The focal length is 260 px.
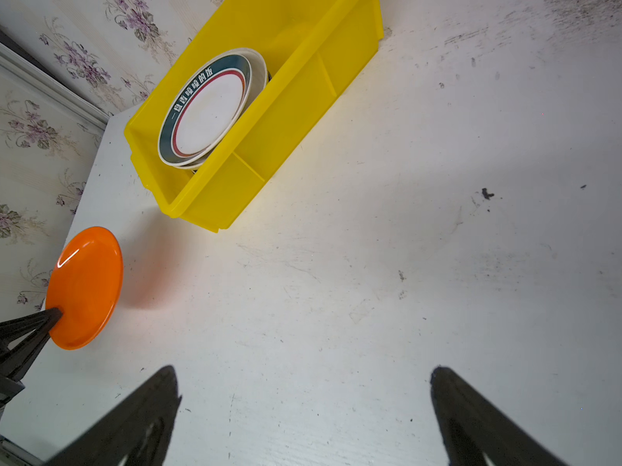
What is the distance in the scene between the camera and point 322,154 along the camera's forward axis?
0.356m

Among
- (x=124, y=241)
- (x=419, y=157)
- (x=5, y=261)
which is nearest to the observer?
(x=419, y=157)

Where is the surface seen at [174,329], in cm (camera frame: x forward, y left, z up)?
(37.1, 19.7, -13.1)

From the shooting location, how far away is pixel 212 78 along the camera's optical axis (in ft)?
1.321

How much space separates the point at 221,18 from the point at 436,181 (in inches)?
15.78

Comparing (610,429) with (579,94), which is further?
(579,94)

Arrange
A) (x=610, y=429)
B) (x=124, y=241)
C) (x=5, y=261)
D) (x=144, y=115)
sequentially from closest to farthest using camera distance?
(x=610, y=429)
(x=144, y=115)
(x=124, y=241)
(x=5, y=261)

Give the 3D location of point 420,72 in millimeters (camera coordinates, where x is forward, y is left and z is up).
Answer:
(334, -137, 190)

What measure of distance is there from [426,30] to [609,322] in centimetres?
35.3

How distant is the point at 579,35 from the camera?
10.64 inches

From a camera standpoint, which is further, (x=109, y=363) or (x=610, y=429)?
(x=109, y=363)

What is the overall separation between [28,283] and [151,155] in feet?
1.654

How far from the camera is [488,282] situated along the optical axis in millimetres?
237

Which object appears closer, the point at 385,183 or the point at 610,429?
the point at 610,429

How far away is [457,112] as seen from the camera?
0.977ft

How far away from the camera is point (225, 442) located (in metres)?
0.290

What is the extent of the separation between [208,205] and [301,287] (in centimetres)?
15.4

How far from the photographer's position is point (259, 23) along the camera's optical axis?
1.433ft

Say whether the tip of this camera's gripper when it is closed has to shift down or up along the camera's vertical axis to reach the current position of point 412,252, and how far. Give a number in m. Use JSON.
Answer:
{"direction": "up", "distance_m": 0.032}

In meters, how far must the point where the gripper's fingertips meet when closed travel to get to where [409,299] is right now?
0.193

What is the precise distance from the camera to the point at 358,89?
36.6cm

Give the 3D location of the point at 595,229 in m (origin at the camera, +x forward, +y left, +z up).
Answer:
(0.219, -0.229, 0.003)

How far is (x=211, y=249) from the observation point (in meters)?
0.389

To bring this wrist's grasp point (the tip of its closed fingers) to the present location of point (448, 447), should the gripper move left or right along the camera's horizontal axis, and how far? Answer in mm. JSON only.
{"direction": "right", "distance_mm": 41}

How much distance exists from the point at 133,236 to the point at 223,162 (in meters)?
0.311

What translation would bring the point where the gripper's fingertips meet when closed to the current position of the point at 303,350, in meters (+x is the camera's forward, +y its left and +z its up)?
(0.192, 0.005, -0.070)

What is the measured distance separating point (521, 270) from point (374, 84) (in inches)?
10.61
